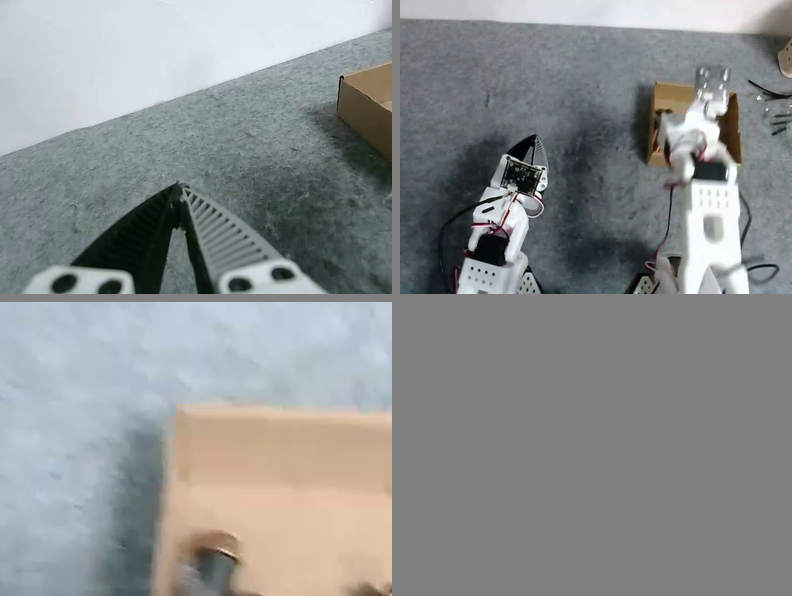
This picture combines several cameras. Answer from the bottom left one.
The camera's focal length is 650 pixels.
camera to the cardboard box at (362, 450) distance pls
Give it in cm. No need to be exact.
25 centimeters, roughly.
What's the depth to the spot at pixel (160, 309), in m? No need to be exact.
It's about 0.34 meters away.
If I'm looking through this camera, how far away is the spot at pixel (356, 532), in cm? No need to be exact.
27 centimeters, roughly.
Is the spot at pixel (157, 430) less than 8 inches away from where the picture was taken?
No
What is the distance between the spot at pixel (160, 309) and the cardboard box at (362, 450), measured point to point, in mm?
Roughly 141 millimeters in a straight line.
